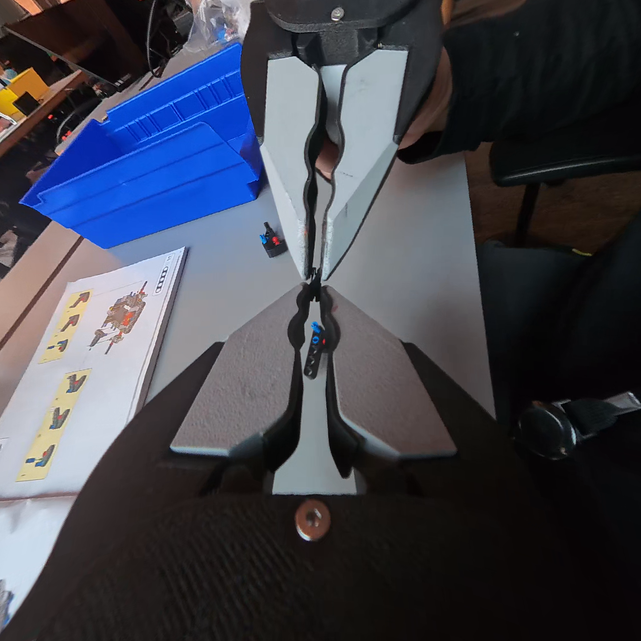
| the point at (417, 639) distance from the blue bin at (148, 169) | 40.3cm |
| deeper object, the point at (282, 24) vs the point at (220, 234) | the point at (220, 234) |
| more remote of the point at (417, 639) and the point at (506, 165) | the point at (506, 165) |
